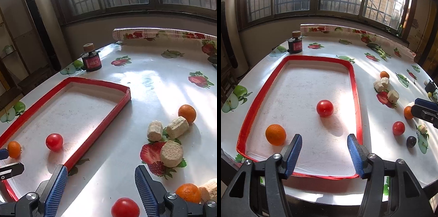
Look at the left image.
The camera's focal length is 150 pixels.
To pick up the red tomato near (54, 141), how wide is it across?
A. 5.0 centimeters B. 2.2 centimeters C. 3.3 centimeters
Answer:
C.
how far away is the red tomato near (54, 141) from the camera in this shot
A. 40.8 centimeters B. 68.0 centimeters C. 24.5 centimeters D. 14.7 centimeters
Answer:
C.
